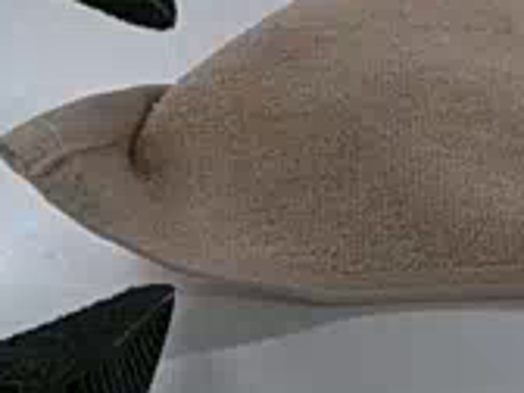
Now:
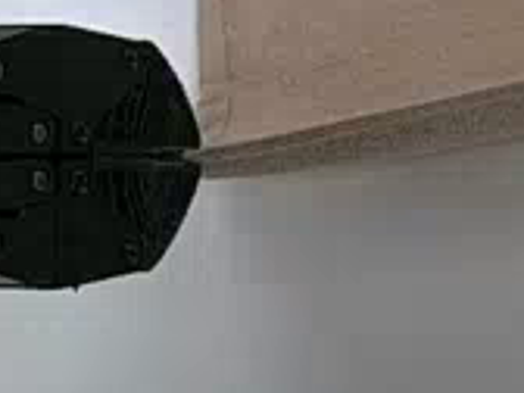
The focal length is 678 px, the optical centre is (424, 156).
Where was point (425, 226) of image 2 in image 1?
[441, 367]
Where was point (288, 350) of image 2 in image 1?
out of view
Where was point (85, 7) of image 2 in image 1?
out of view
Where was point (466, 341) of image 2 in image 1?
out of view
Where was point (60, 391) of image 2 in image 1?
out of view
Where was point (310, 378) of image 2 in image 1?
out of view
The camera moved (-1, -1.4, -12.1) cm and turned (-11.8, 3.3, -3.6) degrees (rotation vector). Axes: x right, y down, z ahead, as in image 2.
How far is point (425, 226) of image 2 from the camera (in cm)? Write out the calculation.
Same point in image 1: (441, 367)
Lens distortion: small
With the camera's turn undone = (441, 367) rotated by (11.8, -3.3, 3.6) degrees = (393, 221)
Parallax in x = 393 - 425 = -32 px
Pixels from centre = 393 - 424 = -31 px
Depth = (focal length * move right - pixels from centre * move ahead) / parallax = (678 * (-1) - (-31) * (-12.1)) / (-32) = (-678 - 375.1) / (-32) = -1053.1 / (-32) = 32.9 cm
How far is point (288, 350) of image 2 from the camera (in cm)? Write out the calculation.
Same point in image 1: out of view, so can't triangulate
Depth ≈ 29.7 cm
